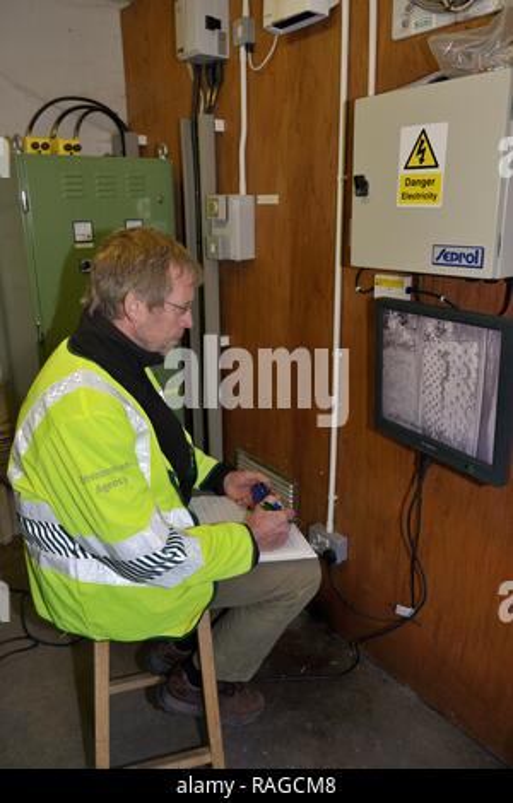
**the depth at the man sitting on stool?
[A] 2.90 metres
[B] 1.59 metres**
B

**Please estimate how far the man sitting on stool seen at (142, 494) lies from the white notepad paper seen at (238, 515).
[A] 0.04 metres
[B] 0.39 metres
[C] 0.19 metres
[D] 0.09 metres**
B

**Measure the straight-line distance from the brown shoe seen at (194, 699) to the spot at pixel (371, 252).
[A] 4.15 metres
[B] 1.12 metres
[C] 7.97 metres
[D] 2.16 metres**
B

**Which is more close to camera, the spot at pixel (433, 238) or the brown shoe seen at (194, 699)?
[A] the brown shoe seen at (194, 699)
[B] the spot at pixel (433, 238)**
B

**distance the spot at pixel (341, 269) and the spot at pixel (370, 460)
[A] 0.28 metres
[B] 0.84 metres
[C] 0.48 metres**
C

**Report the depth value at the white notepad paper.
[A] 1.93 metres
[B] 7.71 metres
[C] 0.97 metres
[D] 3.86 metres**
A

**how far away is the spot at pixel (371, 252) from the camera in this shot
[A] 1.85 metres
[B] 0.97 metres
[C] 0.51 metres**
A

